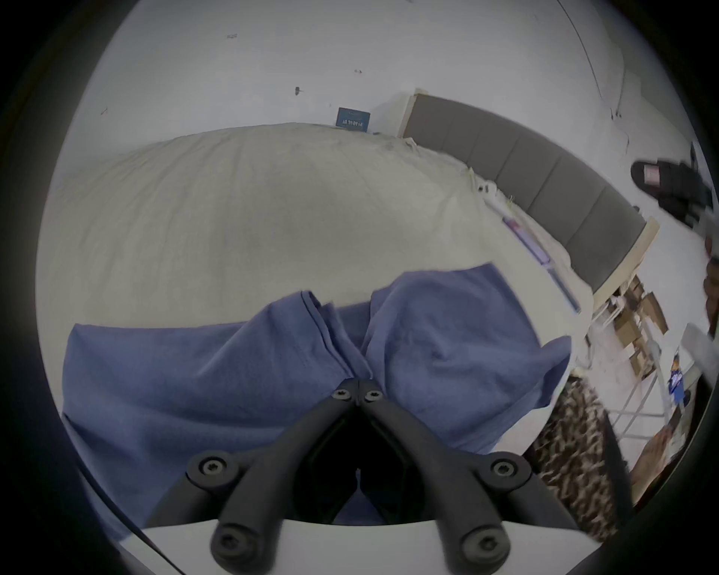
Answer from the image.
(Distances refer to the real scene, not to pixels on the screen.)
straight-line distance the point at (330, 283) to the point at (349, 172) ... 0.292 m.
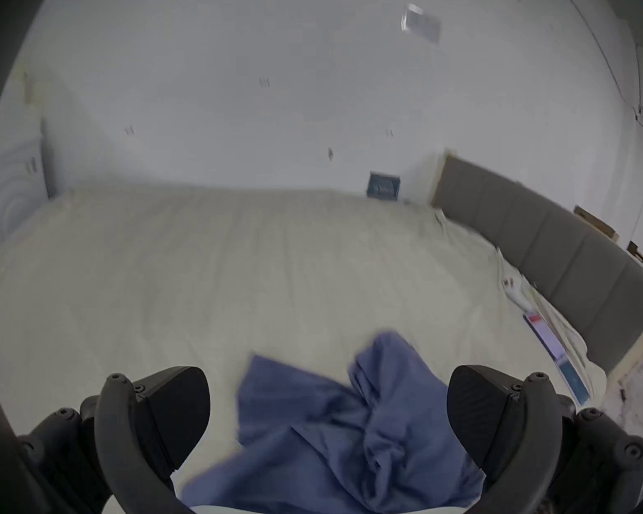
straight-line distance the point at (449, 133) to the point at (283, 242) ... 1.119 m.
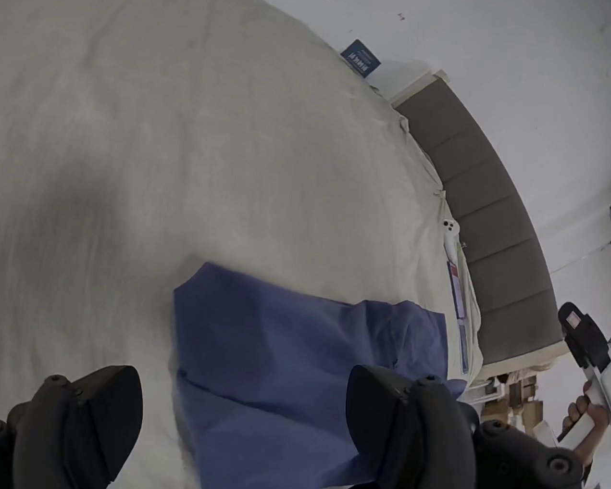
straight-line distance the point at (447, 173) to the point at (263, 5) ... 0.841 m.
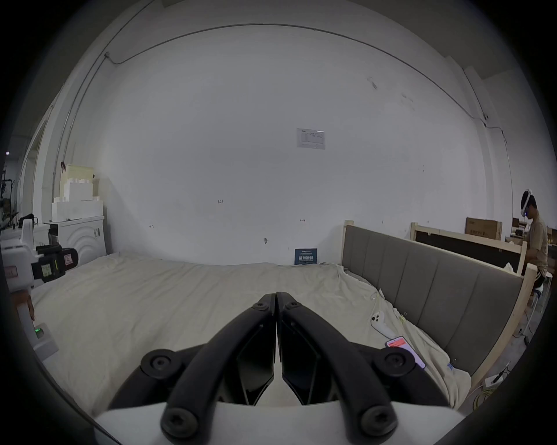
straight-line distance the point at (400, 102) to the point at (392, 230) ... 1.453 m.
